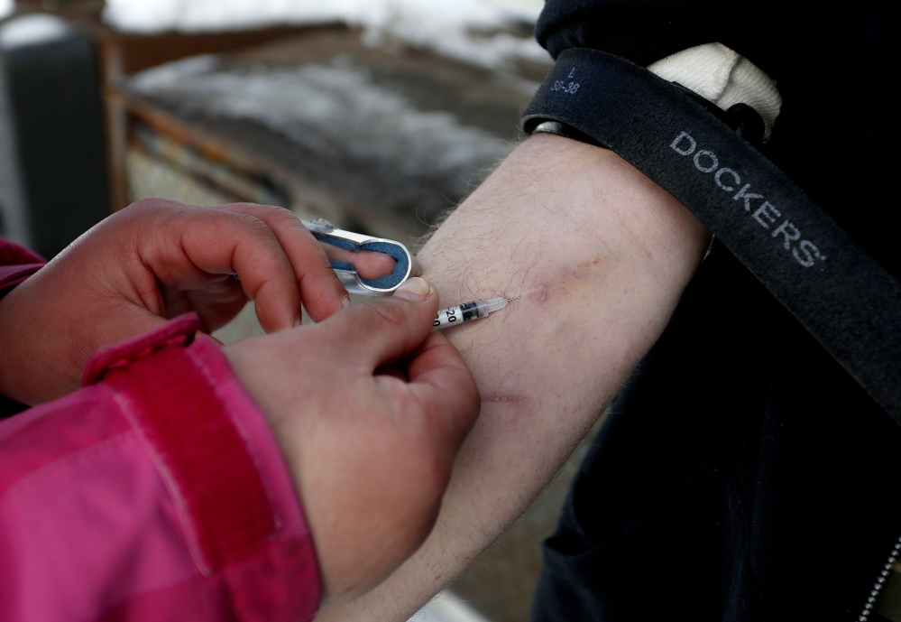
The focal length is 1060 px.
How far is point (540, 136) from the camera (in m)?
0.547
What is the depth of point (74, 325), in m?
0.520
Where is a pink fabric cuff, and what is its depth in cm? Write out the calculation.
Pixel: (216, 468)
Edges: (143, 335), (303, 619)
Span in the image = sqrt((303 - 143)^2 + (619 - 335)^2) = 326 px
Actual span ≈ 11.7 cm
Depth = focal length * actual span / span in the image = 1060 * 11.7 / 326 = 38.0 cm
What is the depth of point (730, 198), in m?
0.466
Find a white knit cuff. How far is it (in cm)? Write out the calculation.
Pixel: (723, 79)
Edges: (667, 56), (781, 104)
Span in the image = sqrt((781 - 667)^2 + (104 - 56)^2) = 124 px
Actual span ≈ 5.8 cm
Depth = focal length * actual span / span in the image = 1060 * 5.8 / 124 = 49.6 cm
